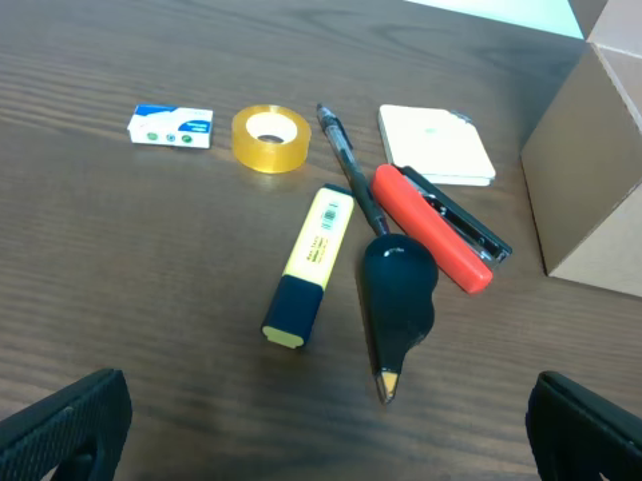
[request] Suppose this photo were printed on window glass so it reads correctly from indoors. Seen from indoors, is the white eraser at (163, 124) to the left or right of the yellow tape roll?
[reply] left
[request] If the white eraser were slid left in the camera's view with the gripper held still, would the two get closer?
[reply] no
